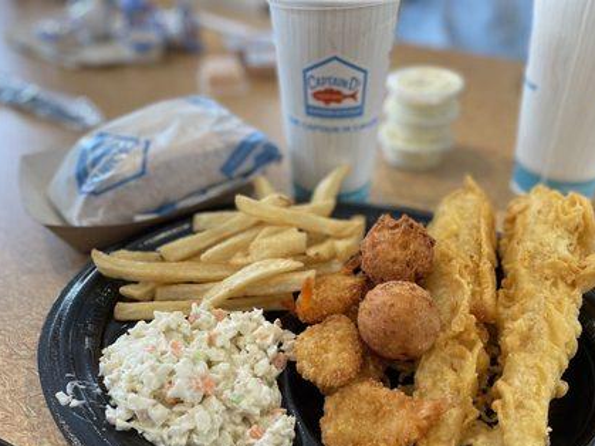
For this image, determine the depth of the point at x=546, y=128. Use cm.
approx. 53.2 cm
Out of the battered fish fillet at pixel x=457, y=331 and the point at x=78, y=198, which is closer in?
the battered fish fillet at pixel x=457, y=331
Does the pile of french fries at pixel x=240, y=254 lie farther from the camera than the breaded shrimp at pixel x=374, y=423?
yes
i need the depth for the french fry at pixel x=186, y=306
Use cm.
approx. 44.5 cm
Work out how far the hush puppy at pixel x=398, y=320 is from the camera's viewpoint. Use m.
approx. 0.396 m
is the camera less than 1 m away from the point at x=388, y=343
yes
